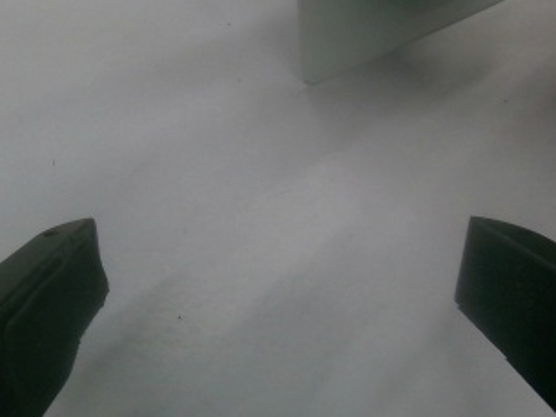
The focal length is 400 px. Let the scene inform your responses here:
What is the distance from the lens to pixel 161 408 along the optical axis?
10.4 centimetres

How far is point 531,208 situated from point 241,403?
5.40 inches

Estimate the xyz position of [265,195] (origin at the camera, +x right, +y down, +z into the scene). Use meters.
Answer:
(-0.005, -0.005, 0.149)

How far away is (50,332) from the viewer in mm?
65

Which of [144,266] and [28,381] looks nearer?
[28,381]

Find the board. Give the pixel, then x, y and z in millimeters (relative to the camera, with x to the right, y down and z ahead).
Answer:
[365, 28], at (42, -87, 195)

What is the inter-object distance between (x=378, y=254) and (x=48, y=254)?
108 mm

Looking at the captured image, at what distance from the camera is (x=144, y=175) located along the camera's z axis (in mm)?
144

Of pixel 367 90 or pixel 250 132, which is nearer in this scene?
pixel 250 132

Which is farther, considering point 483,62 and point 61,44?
point 483,62

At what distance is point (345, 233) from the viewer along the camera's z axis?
14.6 centimetres

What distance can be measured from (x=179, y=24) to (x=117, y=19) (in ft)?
0.103

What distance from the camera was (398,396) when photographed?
4.64 inches

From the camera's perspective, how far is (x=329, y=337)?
4.87 inches

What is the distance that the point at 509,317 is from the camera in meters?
0.080

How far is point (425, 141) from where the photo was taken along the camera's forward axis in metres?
0.180

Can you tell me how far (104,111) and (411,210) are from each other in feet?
0.424

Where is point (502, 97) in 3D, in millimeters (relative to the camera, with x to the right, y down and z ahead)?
(110, -55, 206)
